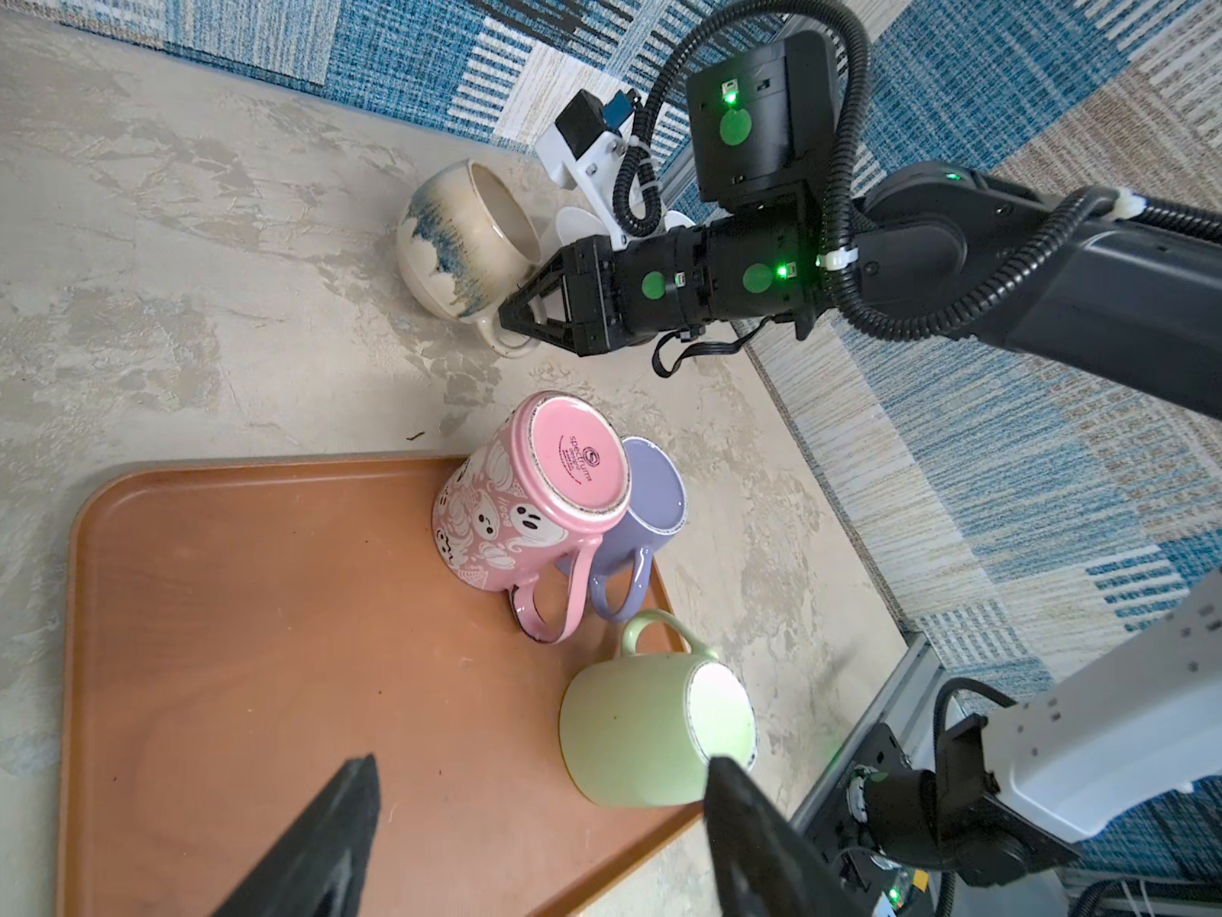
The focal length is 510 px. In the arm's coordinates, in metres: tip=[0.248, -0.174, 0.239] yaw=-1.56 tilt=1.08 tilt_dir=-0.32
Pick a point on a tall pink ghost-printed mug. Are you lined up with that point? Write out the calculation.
Tall pink ghost-printed mug: pixel (533, 498)
Where the gripper would land, going straight down: (305, 757)
Offset right in the image ≈ 0.071 m
Offset up in the image ≈ 0.109 m
Image right, in the arm's axes = (cos(yaw), sin(yaw)) = (cos(-1.56), sin(-1.56)) = (0.011, -1.000)
Image up, in the arm's axes = (-sin(yaw), cos(yaw)) = (1.000, 0.011)
Move = offset right · image right + offset up · image up = 0.071 · (0.011, -1.000) + 0.109 · (1.000, 0.011) = (0.110, -0.070) m
Target = tip + move = (0.248, -0.174) + (0.110, -0.070) = (0.358, -0.244) m
Distance to move = √(0.110² + (-0.070)²) = 0.130 m
Lined up (within 0.02 m)? 0.130 ≥ 0.02, so no
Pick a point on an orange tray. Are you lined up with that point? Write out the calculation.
Orange tray: pixel (283, 641)
Where the gripper would land, going straight down: (305, 757)
Offset right in the image ≈ -0.022 m
Offset up in the image ≈ 0.051 m
Image right, in the arm's axes = (cos(yaw), sin(yaw)) = (cos(-1.56), sin(-1.56)) = (0.011, -1.000)
Image up, in the arm's axes = (-sin(yaw), cos(yaw)) = (1.000, 0.011)
Move = offset right · image right + offset up · image up = -0.022 · (0.011, -1.000) + 0.051 · (1.000, 0.011) = (0.051, 0.023) m
Target = tip + move = (0.248, -0.174) + (0.051, 0.023) = (0.299, -0.151) m
Distance to move = √(0.051² + 0.023²) = 0.056 m
Lined up (within 0.02 m)? 0.056 ≥ 0.02, so no
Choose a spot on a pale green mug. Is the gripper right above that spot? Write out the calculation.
Pale green mug: pixel (655, 711)
Where the gripper would land, going straight down: (305, 757)
Offset right in the image ≈ 0.165 m
Offset up in the image ≈ 0.018 m
Image right, in the arm's axes = (cos(yaw), sin(yaw)) = (cos(-1.56), sin(-1.56)) = (0.011, -1.000)
Image up, in the arm's axes = (-sin(yaw), cos(yaw)) = (1.000, 0.011)
Move = offset right · image right + offset up · image up = 0.165 · (0.011, -1.000) + 0.018 · (1.000, 0.011) = (0.020, -0.165) m
Target = tip + move = (0.248, -0.174) + (0.020, -0.165) = (0.268, -0.339) m
Distance to move = √(0.020² + (-0.165)²) = 0.166 m
Lined up (within 0.02 m)? 0.166 ≥ 0.02, so no
